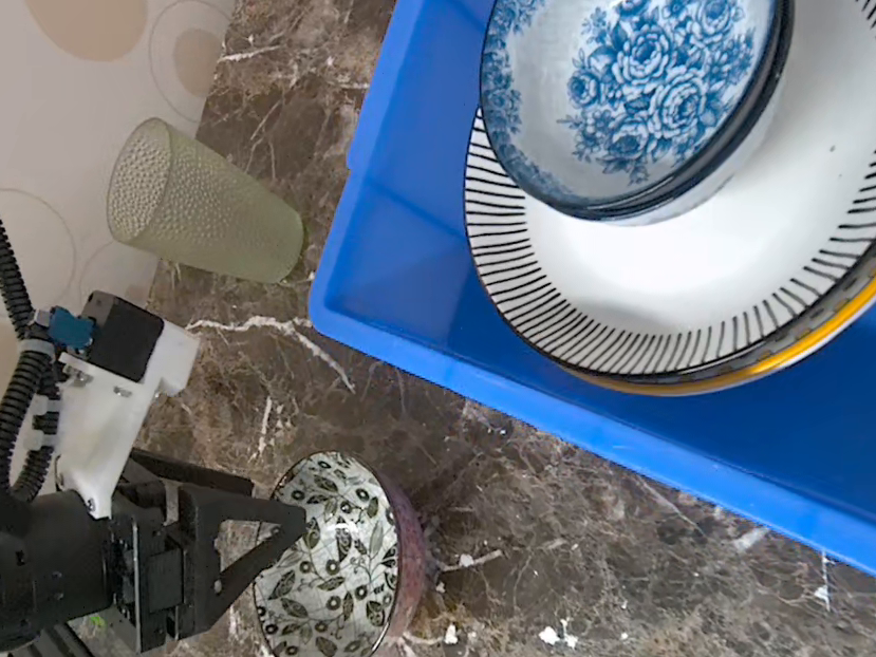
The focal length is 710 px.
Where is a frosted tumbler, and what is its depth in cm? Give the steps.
Location: (186, 208)
Edges: (175, 261), (233, 166)
Apparent size = √((233 − 175)² + (261 − 166)²) = 111 px
True size ≈ 7.0 cm
Depth = focal length × true size / apparent size = 710 × 7.0 / 111 = 44.8 cm
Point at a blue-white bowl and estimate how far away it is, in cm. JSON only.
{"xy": [636, 32], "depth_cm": 30.0}
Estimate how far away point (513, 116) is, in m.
0.30
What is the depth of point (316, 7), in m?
0.57
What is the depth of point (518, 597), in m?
0.37
